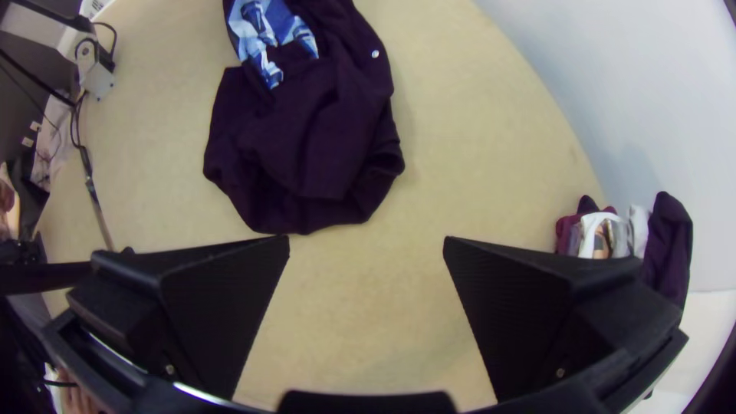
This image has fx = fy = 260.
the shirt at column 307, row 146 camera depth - 27.1 cm
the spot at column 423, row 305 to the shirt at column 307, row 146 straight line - 23.8 cm
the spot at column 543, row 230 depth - 34.8 cm
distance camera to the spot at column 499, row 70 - 38.8 cm
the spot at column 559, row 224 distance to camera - 34.5 cm
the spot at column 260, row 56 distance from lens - 27.7 cm
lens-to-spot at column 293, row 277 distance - 28.2 cm
